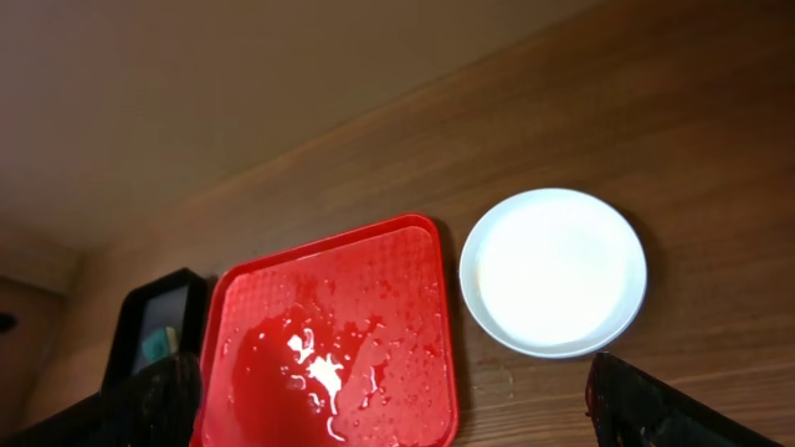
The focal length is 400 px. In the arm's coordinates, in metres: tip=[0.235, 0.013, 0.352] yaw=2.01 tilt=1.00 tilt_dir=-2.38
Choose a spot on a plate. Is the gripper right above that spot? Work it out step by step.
Plate: pixel (553, 261)
Going straight down, the gripper lands at: (562, 425)
Gap right in the image ~ 0.020 m (measured parallel to the ground, though from here the point appears left of the landing spot)
Gap up in the image ~ 0.163 m
Image right, in the arm's axes = (cos(yaw), sin(yaw)) = (cos(2.01), sin(2.01)) = (-0.425, 0.905)
Image up, in the arm's axes = (-sin(yaw), cos(yaw)) = (-0.905, -0.425)
Move = gap right * image right + gap up * image up = 0.020 * (-0.425, 0.905) + 0.163 * (-0.905, -0.425) = (-0.156, -0.051) m
New position = tip + move = (0.235, 0.013) + (-0.156, -0.051) = (0.079, -0.038) m
Length of the move = sqrt((-0.156)**2 + (-0.051)**2) = 0.164 m
Lined up (within 0.02 m)? 0.164 >= 0.02, so no
